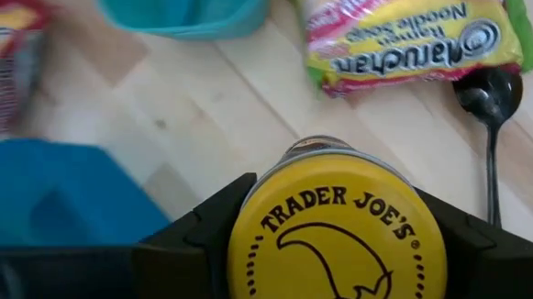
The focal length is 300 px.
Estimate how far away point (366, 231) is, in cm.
6.2
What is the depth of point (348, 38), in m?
0.178
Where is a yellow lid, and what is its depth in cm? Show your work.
Pixel: (336, 240)
Opposite edges: (234, 227), (438, 227)
Size in pixels = 438 - 234 = 204 px
Physical size ≈ 4.4 cm
Distance = focal length * physical size / size in pixels = 300 * 4.4 / 204 = 6.5 cm
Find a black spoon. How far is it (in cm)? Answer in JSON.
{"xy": [489, 90], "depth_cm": 19.8}
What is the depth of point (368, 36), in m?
0.177
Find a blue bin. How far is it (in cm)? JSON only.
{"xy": [175, 4], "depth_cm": 22.6}
